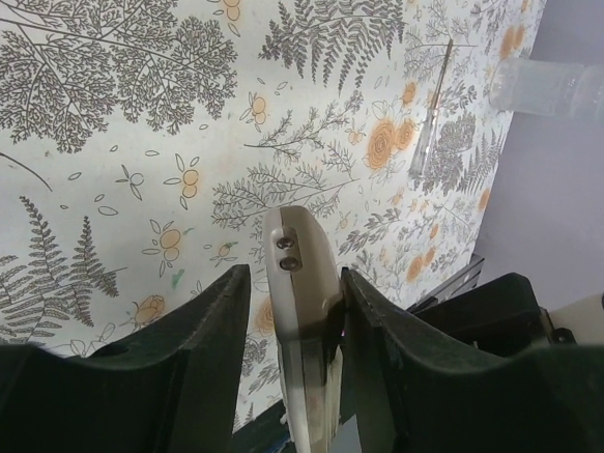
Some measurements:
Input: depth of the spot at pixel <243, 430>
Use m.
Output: 0.355 meters
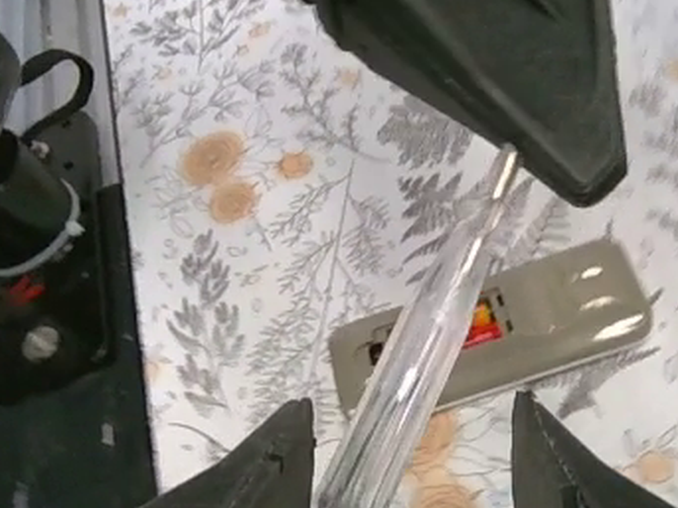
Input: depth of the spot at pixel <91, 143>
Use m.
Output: 0.500 meters
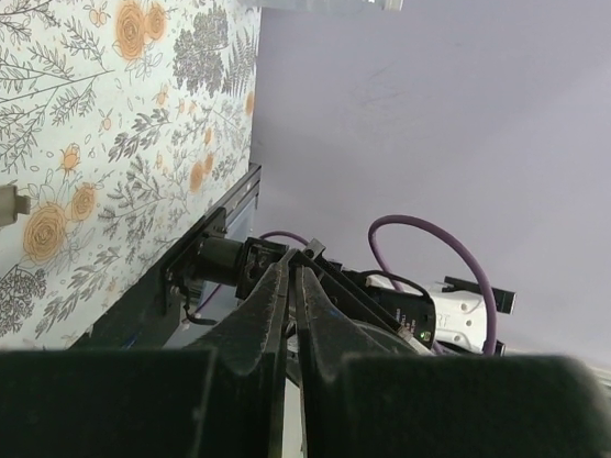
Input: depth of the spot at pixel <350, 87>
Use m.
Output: 0.730 meters
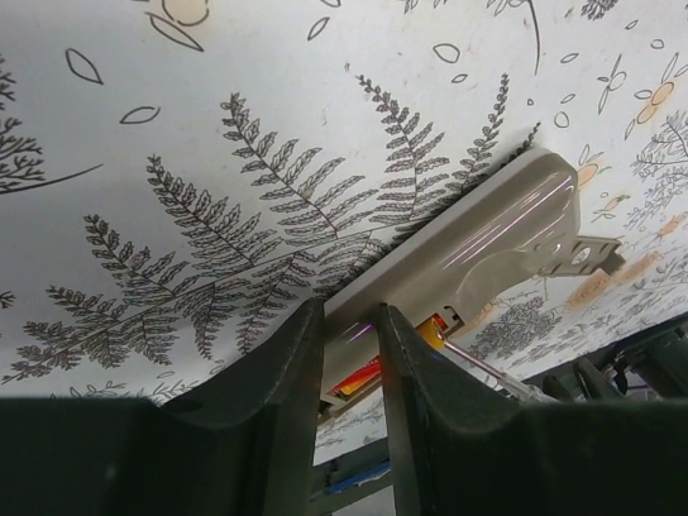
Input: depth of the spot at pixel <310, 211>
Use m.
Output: 0.128 meters
